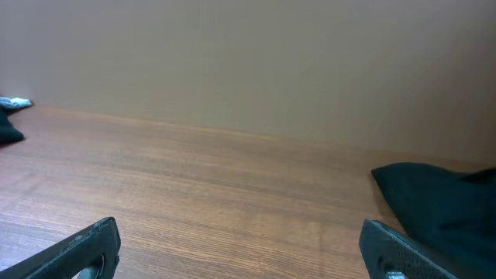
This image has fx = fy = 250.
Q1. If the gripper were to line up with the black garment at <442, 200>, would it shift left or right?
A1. right

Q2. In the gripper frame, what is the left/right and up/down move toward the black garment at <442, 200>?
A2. right 26.8 centimeters, down 14.8 centimeters

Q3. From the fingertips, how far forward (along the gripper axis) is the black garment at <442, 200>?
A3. roughly 20.6 centimeters

